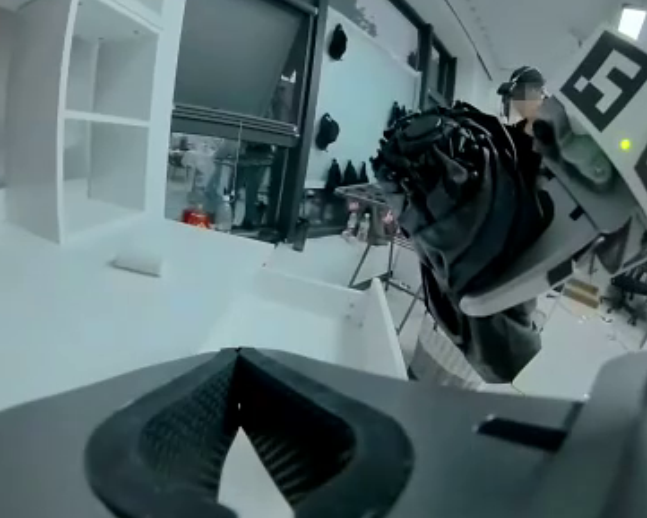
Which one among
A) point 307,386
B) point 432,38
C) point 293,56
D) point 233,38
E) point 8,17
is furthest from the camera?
point 432,38

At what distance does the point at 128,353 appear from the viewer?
0.727 feet

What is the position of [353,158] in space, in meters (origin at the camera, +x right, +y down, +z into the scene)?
(0.266, -0.776, 2.099)

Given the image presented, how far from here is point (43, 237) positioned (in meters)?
0.335

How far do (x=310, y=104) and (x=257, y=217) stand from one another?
0.784 metres

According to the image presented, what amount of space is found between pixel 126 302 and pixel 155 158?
47.9cm

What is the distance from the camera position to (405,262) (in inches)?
98.68

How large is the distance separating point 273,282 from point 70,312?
1.362ft

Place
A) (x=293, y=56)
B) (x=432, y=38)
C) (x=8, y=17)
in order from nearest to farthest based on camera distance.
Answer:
1. (x=8, y=17)
2. (x=293, y=56)
3. (x=432, y=38)

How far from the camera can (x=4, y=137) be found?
263 millimetres

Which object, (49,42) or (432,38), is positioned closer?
(49,42)

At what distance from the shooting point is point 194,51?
92.3 cm

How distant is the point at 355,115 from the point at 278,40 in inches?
33.91

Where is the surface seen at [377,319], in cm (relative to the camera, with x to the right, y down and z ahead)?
(10.1, 11.3, 52.8)

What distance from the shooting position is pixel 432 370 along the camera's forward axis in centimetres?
118.7

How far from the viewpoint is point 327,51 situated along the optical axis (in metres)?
1.508

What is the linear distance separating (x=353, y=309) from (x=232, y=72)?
49.77 inches

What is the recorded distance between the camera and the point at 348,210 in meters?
2.276

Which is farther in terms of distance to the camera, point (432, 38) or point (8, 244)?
point (432, 38)

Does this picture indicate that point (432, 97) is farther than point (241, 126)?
Yes

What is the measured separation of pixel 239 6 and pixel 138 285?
4.862 feet

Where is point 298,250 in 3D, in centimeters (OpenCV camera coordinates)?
(-15.4, -5.4, 171.8)

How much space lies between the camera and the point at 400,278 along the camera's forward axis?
2.544 m
